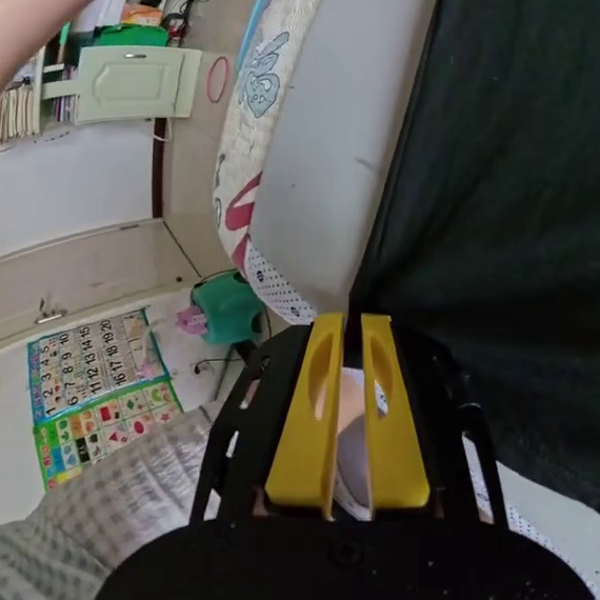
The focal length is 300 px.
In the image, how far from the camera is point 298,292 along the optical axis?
203 millimetres

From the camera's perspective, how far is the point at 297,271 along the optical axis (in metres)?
0.20

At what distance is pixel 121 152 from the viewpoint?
1.78m

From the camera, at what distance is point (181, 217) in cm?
191.9

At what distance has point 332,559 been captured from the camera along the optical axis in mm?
40

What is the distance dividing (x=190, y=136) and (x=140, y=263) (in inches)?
33.82

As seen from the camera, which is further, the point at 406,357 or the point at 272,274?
the point at 272,274

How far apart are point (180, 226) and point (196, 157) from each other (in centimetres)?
58.0

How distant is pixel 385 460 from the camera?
6.1 cm

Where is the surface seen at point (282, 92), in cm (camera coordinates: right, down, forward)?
(-1.7, -14.3, 18.0)

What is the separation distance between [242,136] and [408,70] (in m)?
0.16

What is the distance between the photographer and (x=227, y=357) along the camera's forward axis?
138.4cm

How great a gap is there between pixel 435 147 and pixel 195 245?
185.2 cm

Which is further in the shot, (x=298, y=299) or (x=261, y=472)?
(x=298, y=299)

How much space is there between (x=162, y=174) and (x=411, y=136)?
95.80 inches

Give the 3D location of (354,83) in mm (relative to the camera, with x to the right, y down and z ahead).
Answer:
(23, -111, 129)

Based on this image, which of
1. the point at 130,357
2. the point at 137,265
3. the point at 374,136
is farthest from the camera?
the point at 137,265

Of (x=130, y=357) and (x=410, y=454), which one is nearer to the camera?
(x=410, y=454)

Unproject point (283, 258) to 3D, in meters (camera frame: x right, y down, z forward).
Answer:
(-0.012, -0.029, 0.206)

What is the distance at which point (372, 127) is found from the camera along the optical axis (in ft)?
0.42

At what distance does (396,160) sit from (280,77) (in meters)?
0.13

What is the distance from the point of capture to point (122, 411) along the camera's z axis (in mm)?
1056

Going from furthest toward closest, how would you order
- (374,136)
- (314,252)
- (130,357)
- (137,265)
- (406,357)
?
(137,265), (130,357), (314,252), (374,136), (406,357)
